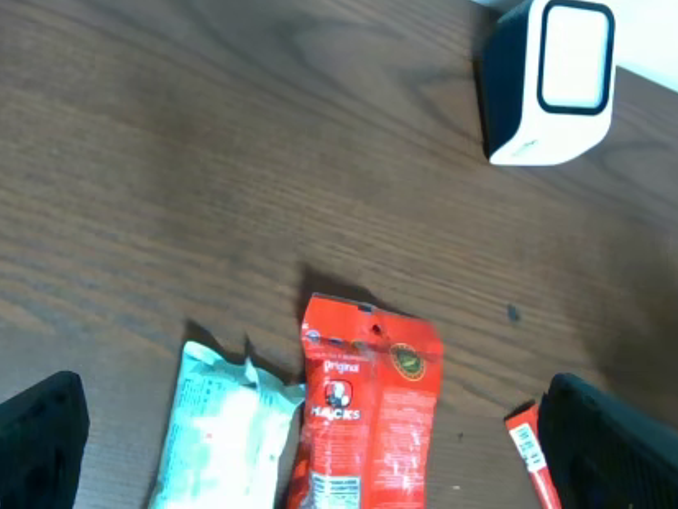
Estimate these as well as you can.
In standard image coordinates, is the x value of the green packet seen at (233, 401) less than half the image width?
yes
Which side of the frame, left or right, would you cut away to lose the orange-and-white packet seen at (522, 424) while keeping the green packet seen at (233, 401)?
right
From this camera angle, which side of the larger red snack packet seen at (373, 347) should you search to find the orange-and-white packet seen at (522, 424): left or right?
right
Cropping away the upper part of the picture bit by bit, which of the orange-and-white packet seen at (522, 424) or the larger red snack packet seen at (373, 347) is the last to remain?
the orange-and-white packet
